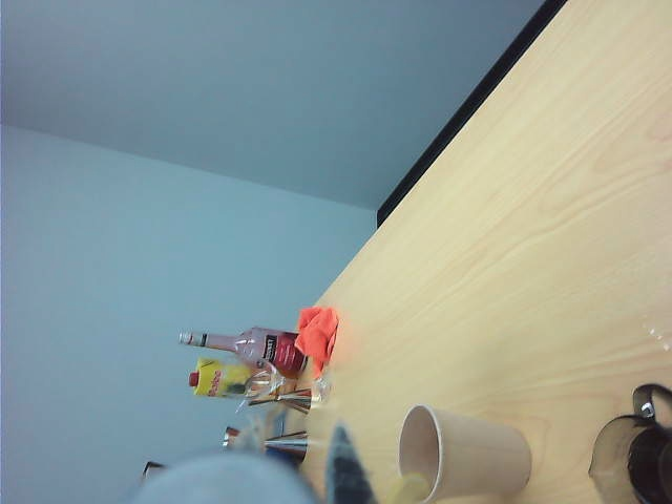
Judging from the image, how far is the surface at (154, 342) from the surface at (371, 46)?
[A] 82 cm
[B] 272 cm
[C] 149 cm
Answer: C
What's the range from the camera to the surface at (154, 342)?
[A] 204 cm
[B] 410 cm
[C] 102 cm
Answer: A
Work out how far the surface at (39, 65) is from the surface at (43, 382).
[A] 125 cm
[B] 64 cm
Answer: A
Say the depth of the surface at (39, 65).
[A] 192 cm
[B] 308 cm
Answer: A
